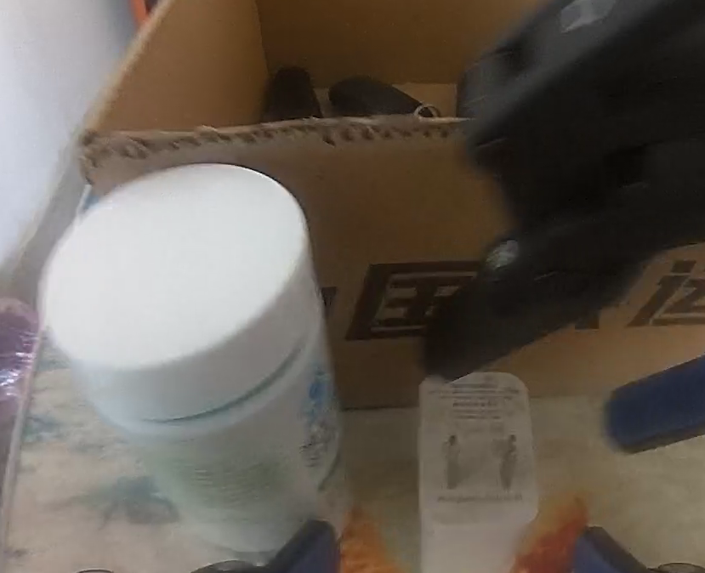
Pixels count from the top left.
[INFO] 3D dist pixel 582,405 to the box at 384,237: 10.1 cm
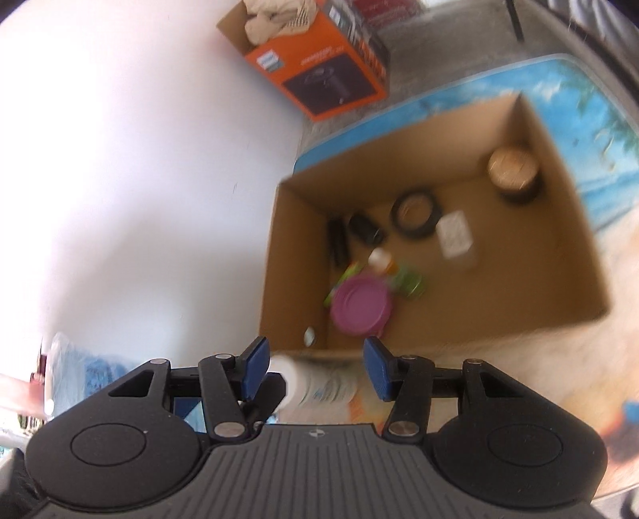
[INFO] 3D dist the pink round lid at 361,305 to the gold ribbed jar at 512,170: 22.7 cm
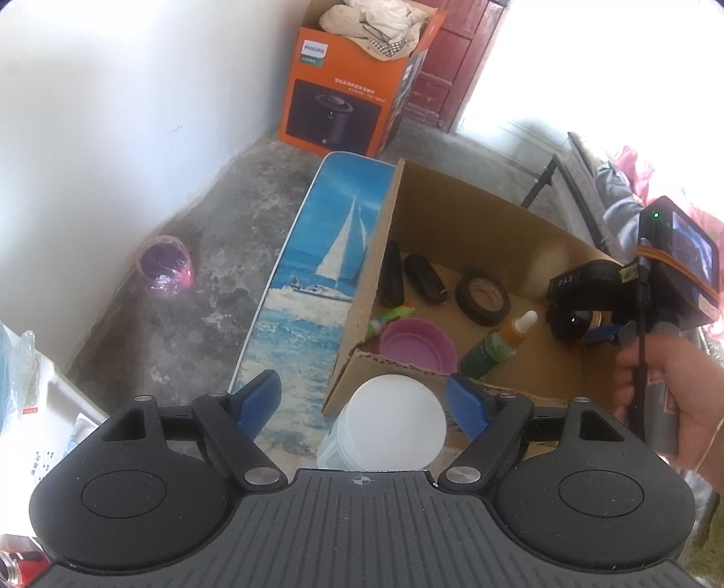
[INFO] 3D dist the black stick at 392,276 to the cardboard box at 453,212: 8.9 cm
